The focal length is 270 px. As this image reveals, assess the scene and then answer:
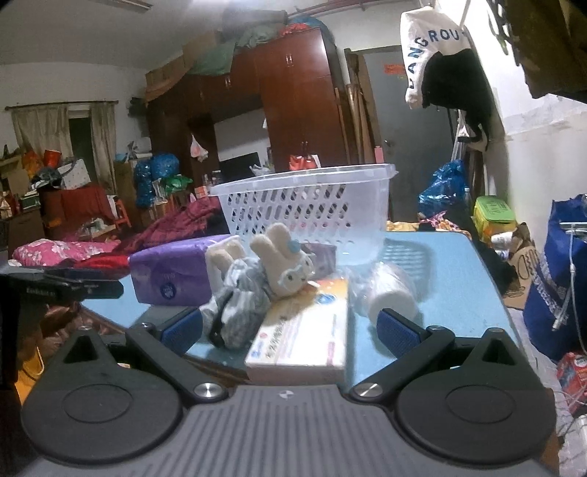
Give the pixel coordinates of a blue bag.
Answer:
(561, 279)

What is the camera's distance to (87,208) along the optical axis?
2554 mm

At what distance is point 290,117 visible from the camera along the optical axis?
99.55 inches

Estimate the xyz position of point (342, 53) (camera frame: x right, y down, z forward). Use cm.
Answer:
(59.5, -217.1, 251.3)

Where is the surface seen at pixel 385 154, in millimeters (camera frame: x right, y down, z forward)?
(947, -909, 2517)

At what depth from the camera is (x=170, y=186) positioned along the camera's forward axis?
3100 millimetres

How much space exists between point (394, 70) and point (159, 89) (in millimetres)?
3031

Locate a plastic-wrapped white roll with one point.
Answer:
[389,290]

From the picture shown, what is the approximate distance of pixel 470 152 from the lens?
1373 millimetres

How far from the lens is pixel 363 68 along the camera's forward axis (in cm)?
241.7

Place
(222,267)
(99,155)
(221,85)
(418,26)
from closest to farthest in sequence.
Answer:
(222,267) → (418,26) → (221,85) → (99,155)

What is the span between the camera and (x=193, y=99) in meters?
2.920

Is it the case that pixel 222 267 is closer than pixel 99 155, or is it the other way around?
pixel 222 267

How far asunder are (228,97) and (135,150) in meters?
1.642

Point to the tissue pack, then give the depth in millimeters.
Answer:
(172, 273), 283 millimeters

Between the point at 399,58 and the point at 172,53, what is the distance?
328.9 cm

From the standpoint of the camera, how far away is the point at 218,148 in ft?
11.582

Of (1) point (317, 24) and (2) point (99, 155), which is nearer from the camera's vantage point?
(1) point (317, 24)

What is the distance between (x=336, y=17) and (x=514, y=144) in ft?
9.272

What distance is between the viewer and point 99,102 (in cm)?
290.3
